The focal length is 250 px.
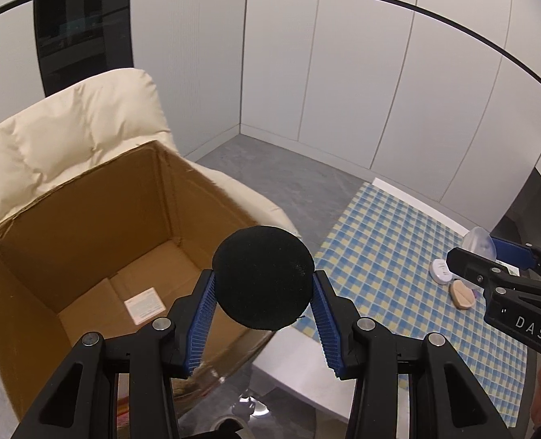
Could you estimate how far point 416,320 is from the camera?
0.345 m

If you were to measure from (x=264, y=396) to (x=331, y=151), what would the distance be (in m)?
1.275

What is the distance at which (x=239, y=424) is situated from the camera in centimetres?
50.8

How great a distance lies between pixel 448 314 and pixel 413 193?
3.588ft

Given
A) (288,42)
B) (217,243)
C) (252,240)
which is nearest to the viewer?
(252,240)

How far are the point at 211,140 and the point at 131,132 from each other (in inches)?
40.07

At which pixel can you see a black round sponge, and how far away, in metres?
[262,277], 0.117 metres

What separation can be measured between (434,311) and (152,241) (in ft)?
1.753

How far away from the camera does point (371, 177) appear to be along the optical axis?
1.357m

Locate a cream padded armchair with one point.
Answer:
(62, 131)

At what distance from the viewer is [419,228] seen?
500 mm

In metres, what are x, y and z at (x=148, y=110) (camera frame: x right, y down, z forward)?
(-0.257, -0.231, 0.443)

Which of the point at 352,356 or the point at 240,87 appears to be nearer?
the point at 352,356

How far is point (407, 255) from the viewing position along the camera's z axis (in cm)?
44.3

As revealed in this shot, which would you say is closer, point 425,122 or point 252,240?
point 252,240

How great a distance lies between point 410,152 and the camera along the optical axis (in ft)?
3.731

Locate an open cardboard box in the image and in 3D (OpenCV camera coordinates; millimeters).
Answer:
[74, 224], at (-274, 9, 267)

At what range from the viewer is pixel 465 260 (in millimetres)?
133

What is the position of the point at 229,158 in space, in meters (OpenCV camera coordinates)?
(-0.240, -0.362, 1.421)

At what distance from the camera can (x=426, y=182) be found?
118.7 cm

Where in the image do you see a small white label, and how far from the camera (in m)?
(145, 305), 0.307 m
